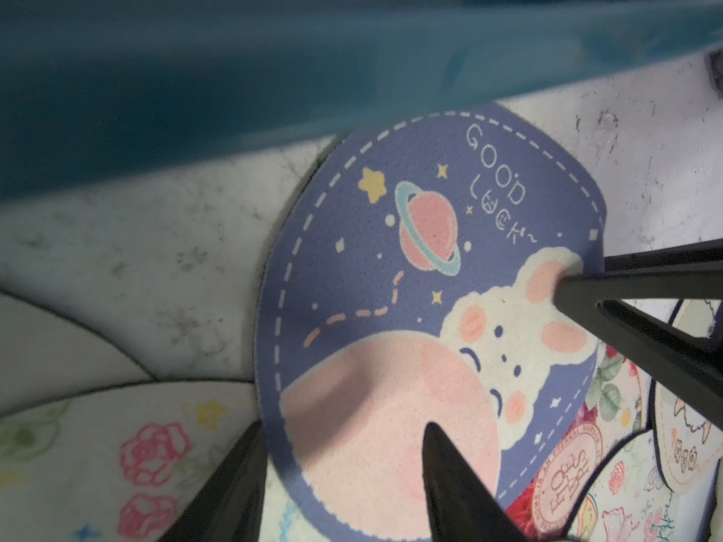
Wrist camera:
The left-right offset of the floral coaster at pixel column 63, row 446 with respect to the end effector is 7.3 cm left.
